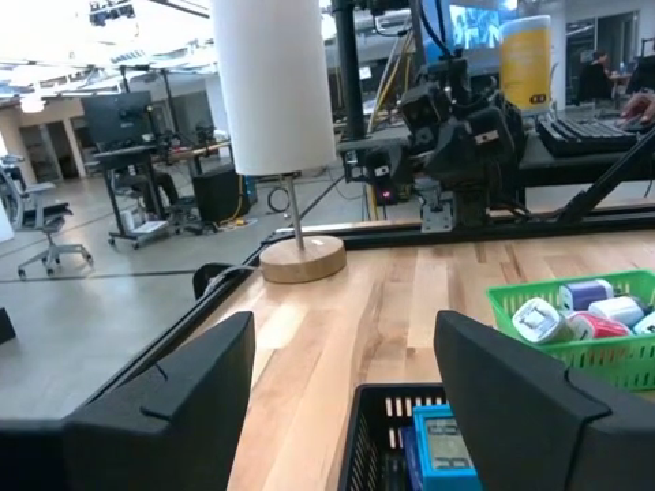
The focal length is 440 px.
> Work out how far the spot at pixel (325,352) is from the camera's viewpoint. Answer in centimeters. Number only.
46.3
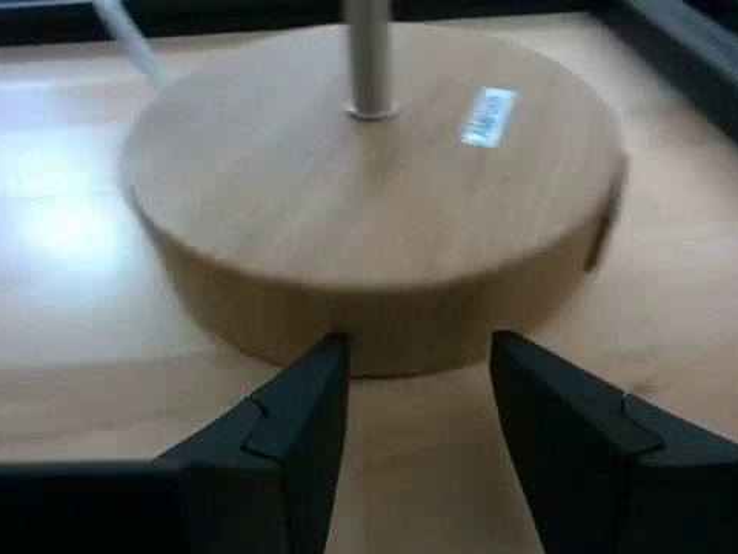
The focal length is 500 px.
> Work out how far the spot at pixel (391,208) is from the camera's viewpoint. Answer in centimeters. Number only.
11.8
